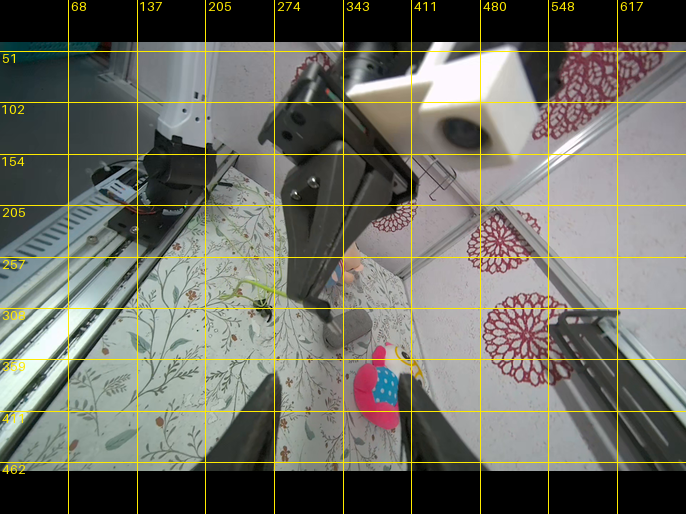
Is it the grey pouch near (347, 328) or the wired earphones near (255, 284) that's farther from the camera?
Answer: the grey pouch
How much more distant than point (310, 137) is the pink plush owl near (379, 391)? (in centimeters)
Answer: around 33.3 cm
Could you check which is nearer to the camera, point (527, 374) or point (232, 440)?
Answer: point (232, 440)
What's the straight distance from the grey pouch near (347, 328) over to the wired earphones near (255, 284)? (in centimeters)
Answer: around 22.3 cm
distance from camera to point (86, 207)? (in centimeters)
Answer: around 37.1 cm
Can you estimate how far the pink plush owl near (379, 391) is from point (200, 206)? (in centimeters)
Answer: around 51.5 cm
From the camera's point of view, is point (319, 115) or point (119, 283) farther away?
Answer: point (119, 283)
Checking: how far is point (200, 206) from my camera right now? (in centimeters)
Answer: around 51.9 cm
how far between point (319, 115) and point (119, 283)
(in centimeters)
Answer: around 39.8 cm
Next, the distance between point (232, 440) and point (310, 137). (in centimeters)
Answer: around 13.0 cm
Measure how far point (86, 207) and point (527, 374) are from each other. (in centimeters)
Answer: around 91.7 cm
